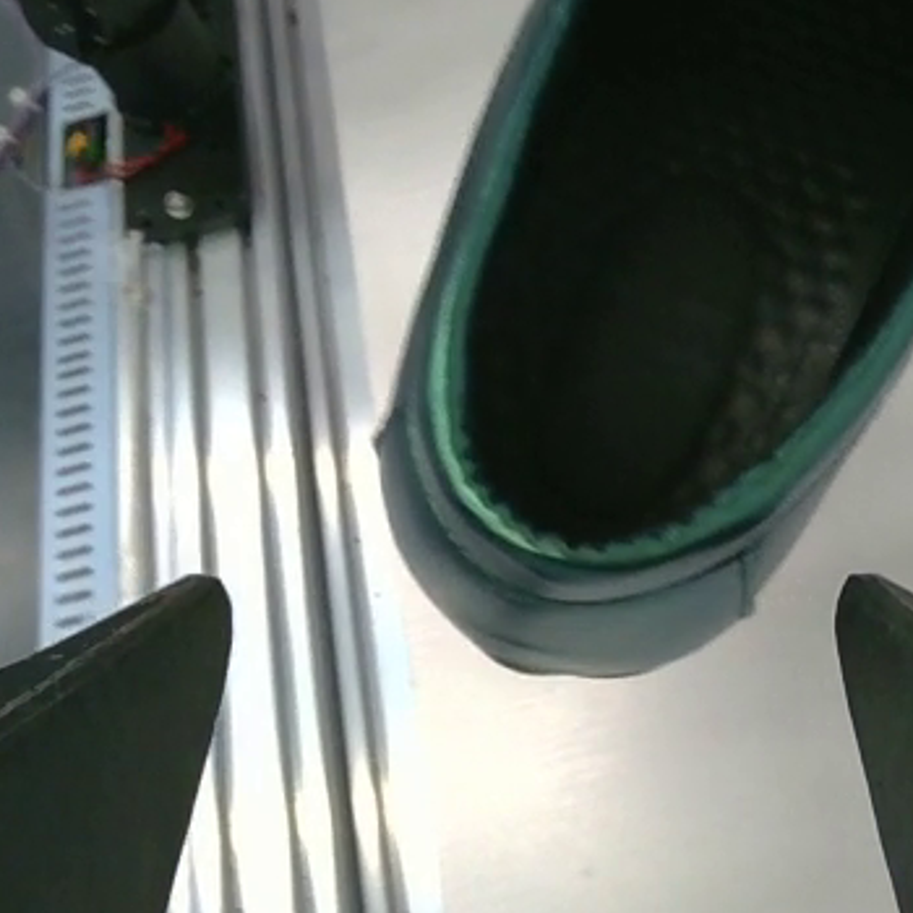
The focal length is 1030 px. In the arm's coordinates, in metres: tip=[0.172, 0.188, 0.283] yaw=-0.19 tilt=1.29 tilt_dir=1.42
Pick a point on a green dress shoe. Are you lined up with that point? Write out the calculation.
Green dress shoe: at (744, 139)
Spot straight below the gripper: (635, 798)
Error right in the picture ~ 0.037 m
Error up in the picture ~ 0.092 m
Picture right, in the arm's axes = (cos(yaw), sin(yaw)) = (cos(-0.19), sin(-0.19)) = (0.982, -0.189)
Picture up, in the arm's axes = (-sin(yaw), cos(yaw)) = (0.189, 0.982)
Move = error right * picture right + error up * picture up = 0.037 * (0.982, -0.189) + 0.092 * (0.189, 0.982) = (0.054, 0.083) m
Target = tip + move = (0.172, 0.188) + (0.054, 0.083) = (0.226, 0.271) m
Distance to move = sqrt(0.054**2 + 0.083**2) = 0.099 m
Lined up (within 0.02 m)? 0.099 >= 0.02, so no
